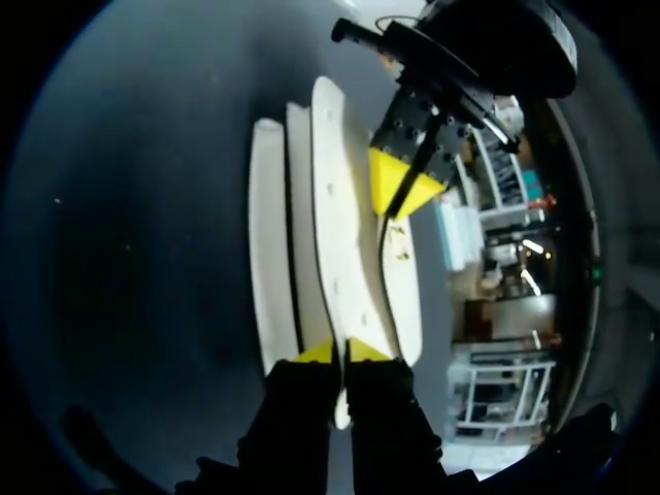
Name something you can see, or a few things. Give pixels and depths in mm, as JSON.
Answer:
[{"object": "bag", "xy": [335, 206], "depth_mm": 112}]

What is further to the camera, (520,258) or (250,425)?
(520,258)

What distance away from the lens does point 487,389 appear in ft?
7.145

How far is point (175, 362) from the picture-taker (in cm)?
7.7

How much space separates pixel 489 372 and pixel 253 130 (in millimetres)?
3385

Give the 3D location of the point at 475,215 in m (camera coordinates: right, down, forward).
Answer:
(1.036, -0.312, 1.418)

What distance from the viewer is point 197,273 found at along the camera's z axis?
0.096 m

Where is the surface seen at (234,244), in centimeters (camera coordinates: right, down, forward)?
(-6.0, -0.6, 11.5)

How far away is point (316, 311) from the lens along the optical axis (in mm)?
126

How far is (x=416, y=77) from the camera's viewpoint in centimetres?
9.4

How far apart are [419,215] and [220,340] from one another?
357mm

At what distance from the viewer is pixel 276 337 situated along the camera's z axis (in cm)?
12.6

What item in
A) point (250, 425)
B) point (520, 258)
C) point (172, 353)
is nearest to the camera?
point (172, 353)

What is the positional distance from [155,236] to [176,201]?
2.2 cm

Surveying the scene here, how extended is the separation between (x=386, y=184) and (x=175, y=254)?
0.120m

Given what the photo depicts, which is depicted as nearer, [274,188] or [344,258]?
[344,258]

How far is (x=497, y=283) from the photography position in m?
3.180

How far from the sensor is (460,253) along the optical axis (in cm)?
147.4
